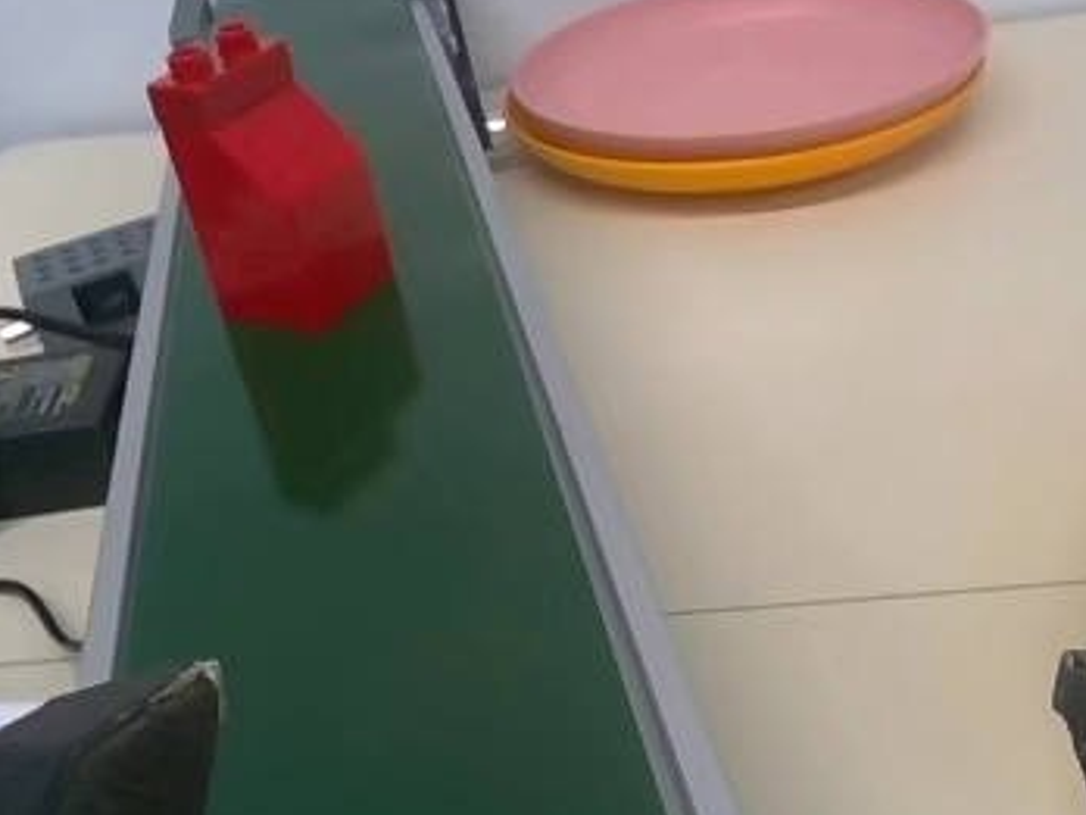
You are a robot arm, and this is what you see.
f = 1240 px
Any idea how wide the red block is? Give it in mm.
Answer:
About 44 millimetres.
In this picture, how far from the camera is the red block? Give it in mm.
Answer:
About 286 millimetres.
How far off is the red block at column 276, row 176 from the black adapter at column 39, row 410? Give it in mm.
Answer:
About 131 millimetres.
